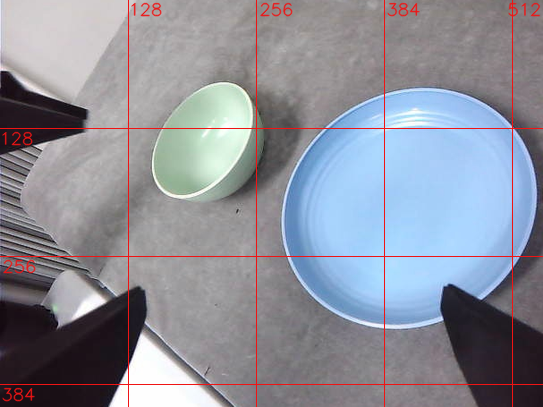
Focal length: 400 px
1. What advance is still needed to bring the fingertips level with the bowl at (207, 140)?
14.8 inches
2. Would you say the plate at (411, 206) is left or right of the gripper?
right
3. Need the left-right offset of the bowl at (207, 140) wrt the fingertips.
4.1 inches to the left
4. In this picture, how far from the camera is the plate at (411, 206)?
12.9 inches
